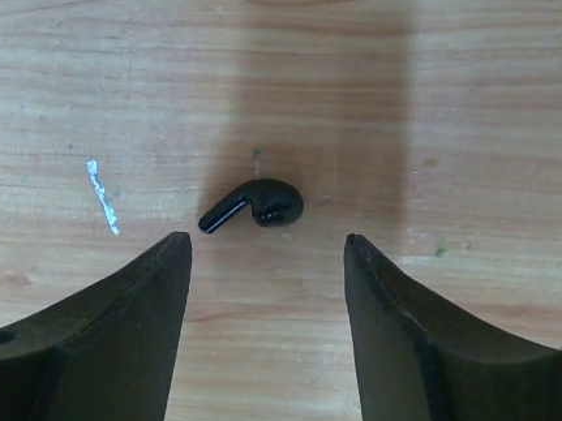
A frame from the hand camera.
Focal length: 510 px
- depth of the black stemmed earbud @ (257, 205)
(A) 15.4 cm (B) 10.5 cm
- A
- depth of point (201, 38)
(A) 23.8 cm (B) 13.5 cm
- B
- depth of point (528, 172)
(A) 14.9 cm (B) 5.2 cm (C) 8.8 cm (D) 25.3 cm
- A
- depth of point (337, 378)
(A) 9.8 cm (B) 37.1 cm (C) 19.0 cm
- C
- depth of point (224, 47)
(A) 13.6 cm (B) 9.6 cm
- A
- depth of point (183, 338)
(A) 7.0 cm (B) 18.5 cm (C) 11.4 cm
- B
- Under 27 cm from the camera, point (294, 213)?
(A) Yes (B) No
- A
